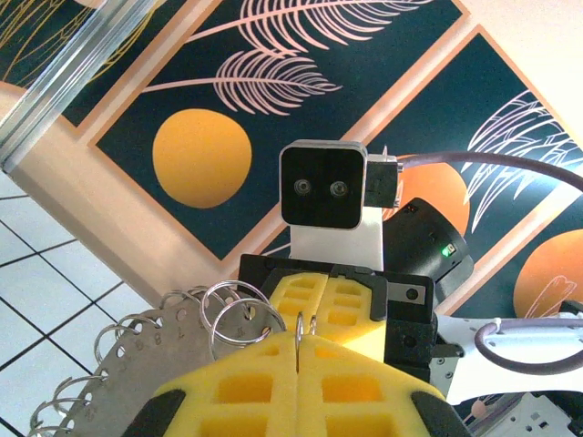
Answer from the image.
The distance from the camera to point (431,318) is 18.2 cm.
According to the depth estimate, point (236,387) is 7.2 cm from the camera.
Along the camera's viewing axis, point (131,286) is 59.8 cm out.
